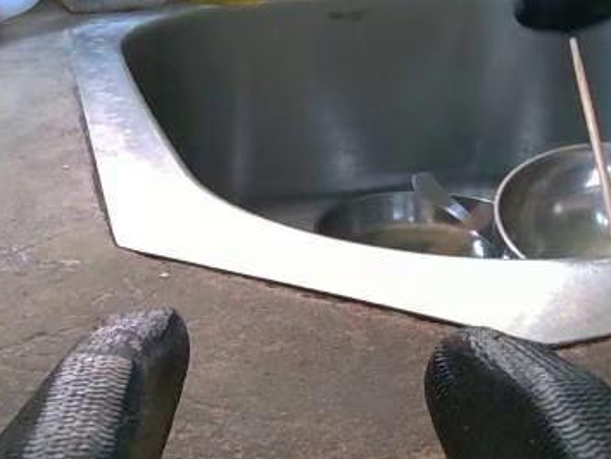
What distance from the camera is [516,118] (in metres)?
0.634

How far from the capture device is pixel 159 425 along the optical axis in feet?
0.310

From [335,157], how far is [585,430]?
0.562 meters

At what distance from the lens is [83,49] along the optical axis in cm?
40.1

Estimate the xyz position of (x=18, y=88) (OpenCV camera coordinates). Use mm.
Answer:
(-135, -66, 325)

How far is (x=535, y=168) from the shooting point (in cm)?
45.5

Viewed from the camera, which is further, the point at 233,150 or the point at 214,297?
the point at 233,150

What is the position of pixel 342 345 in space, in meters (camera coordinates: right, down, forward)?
(0.007, 0.023, 0.136)

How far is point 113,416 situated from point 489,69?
0.601 m

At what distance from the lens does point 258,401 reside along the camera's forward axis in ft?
0.400

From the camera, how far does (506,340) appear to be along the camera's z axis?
0.318ft

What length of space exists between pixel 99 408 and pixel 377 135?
1.878ft

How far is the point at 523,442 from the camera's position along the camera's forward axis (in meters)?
0.080

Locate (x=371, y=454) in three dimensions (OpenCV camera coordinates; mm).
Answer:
(11, 36, 110)

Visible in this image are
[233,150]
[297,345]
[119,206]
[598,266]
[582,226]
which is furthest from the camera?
[233,150]

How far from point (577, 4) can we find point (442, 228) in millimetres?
285

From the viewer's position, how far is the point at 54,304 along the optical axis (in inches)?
5.97

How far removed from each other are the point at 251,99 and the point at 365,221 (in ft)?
0.445

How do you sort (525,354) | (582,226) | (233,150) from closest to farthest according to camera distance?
(525,354) → (582,226) → (233,150)

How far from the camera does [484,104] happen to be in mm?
636

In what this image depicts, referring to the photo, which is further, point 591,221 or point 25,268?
point 591,221

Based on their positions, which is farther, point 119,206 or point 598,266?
point 119,206
